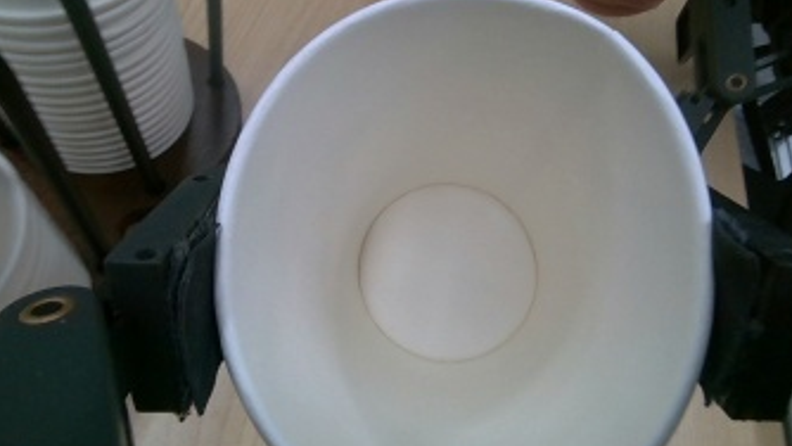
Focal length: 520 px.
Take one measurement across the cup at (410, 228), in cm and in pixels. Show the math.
Real span ≈ 7.1 cm
Endpoints: (221, 228), (707, 228)
Span in pixels = 707 - 221 = 486 px
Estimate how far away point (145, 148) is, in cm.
19.7
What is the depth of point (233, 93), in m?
0.256
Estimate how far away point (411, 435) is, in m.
0.086
